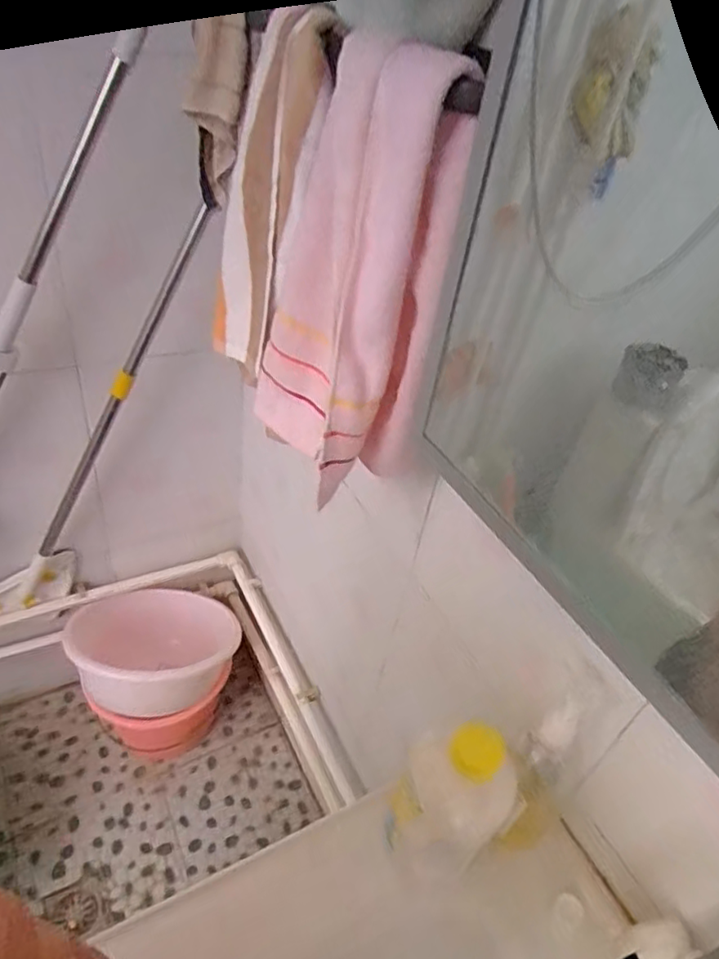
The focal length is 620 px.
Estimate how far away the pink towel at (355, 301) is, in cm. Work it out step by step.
Opposite edges: (419, 45), (319, 509)
Physical size ≈ 42.0 cm
Size in the image = √((419 - 319)² + (509 - 45)²) = 475 px
Distance from the camera = focal length × physical size / size in the image = 620 × 42.0 / 475 = 54.8 cm
